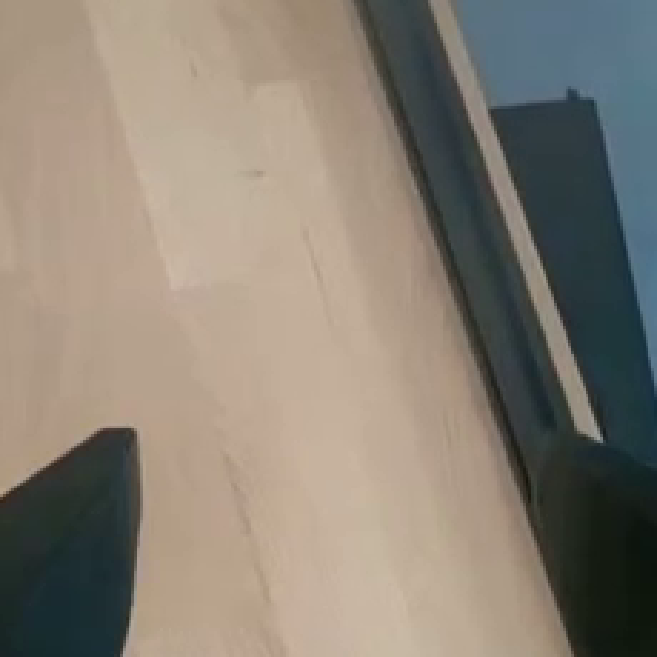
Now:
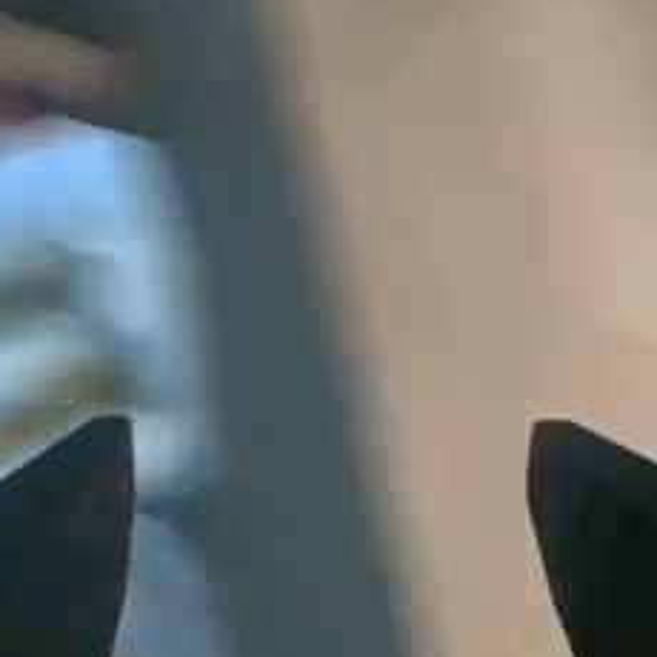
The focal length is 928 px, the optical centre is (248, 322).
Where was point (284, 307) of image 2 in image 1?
out of view
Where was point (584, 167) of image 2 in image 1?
[181, 99]
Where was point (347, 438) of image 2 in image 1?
out of view
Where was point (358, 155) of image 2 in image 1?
out of view
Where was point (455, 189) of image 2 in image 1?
[32, 121]
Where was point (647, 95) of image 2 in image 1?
[252, 17]
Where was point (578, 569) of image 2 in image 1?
on the gripper
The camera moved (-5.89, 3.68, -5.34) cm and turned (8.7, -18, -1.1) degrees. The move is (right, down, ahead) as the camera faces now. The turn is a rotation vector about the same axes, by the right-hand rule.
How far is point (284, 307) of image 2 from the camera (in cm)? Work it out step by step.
In image 1: out of view, so can't triangulate
Depth by eye ≈ 40.2 cm
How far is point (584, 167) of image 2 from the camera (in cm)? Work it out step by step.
In image 1: (181, 99)
Lens distortion: small
Corrected for the turn = (181, 99) rotated by (-8.7, 18, 1.1) degrees = (479, 243)
Parallax in x = 479 - 584 = -105 px
Pixels from centre = 479 - 248 = 231 px
Depth = (focal length × move right - pixels from centre × move ahead) / parallax = (928 × (-5.89) - 231 × (-5.34)) / (-105) = (-5465.92 - (-1233.54)) / (-105) = -4232.38 / (-105) = 40.3 cm
